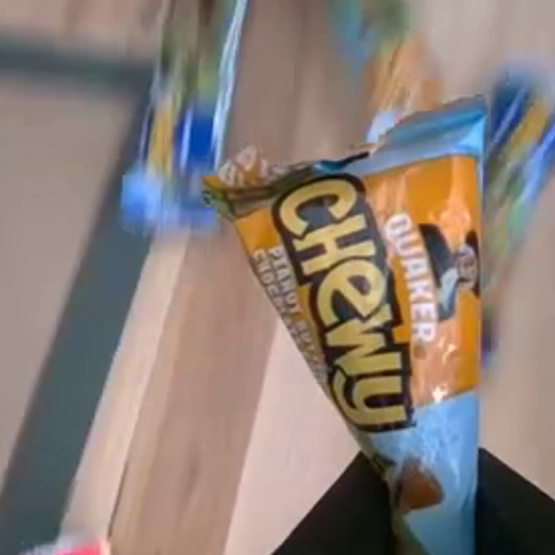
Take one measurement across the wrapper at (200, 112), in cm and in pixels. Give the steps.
Physical size ≈ 3.2 cm
Endpoints: (151, 105), (228, 117)
Size in pixels = √((228 - 151)² + (117 - 105)²) = 78 px
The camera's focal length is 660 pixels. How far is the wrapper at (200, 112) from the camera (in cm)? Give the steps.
Distance from the camera = focal length × physical size / size in pixels = 660 × 3.2 / 78 = 27.1 cm
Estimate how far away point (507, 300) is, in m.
0.258
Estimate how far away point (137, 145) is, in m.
0.284
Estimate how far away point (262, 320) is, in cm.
25.9
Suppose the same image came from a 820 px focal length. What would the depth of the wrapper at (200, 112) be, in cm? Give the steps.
Distance from the camera = focal length × physical size / size in pixels = 820 × 3.2 / 78 = 33.6 cm
